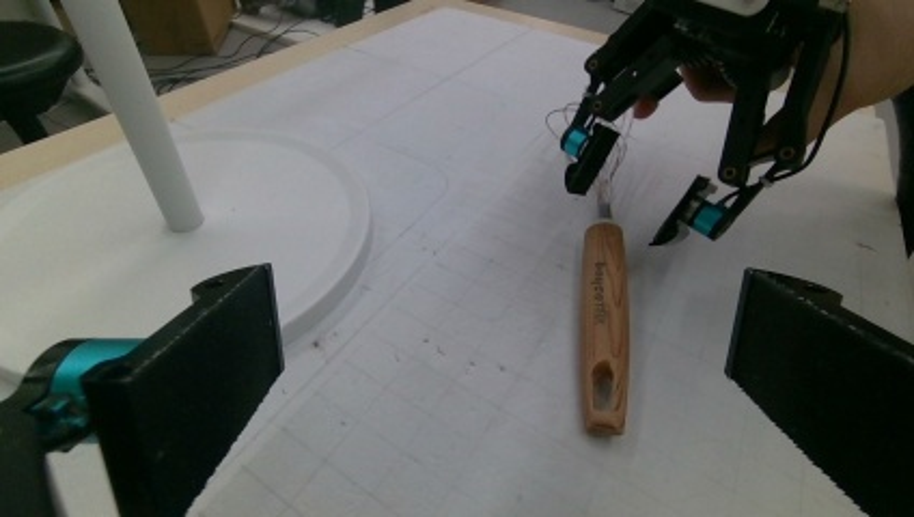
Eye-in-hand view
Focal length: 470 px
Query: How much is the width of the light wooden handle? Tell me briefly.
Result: Around 2.3 centimetres, I'd say.
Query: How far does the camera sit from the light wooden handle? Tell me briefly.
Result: Its depth is about 22.3 centimetres.
